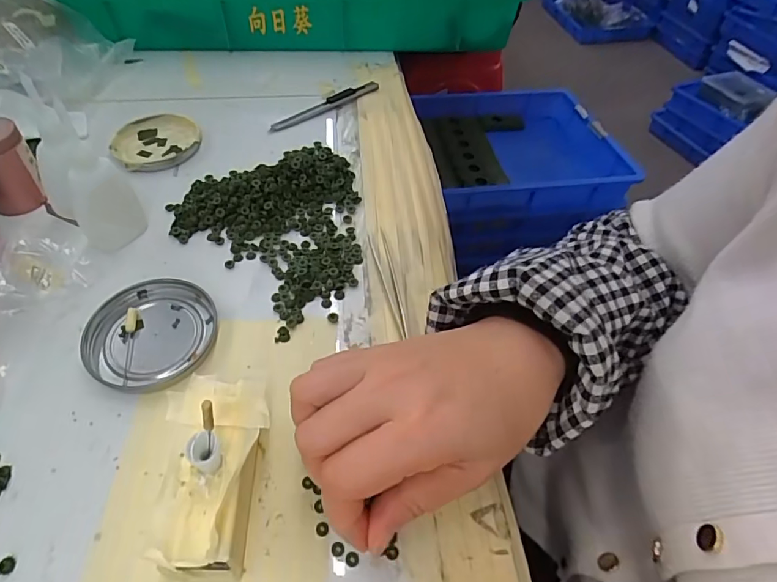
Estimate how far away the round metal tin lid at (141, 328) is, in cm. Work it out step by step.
Edges: (80, 335), (217, 335)
Physical size parallel to the image plane ≈ 8.6 cm
Size in pixels = 217 − 80 = 137 px
Focal length ≈ 480 px
Distance = focal length × physical size / size in pixels = 480 × 8.6 / 137 = 30.1 cm
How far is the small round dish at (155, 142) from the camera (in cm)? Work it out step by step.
Edges: (110, 153), (201, 133)
Physical size parallel to the image plane ≈ 8.7 cm
Size in pixels = √((201 − 110)² + (153 − 133)²) = 93 px
Distance = focal length × physical size / size in pixels = 480 × 8.7 / 93 = 44.9 cm
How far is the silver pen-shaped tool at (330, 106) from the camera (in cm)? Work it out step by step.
Edges: (269, 130), (377, 83)
Physical size parallel to the image plane ≈ 12.0 cm
Size in pixels = √((377 − 269)² + (130 − 83)²) = 118 px
Distance = focal length × physical size / size in pixels = 480 × 12.0 / 118 = 48.8 cm
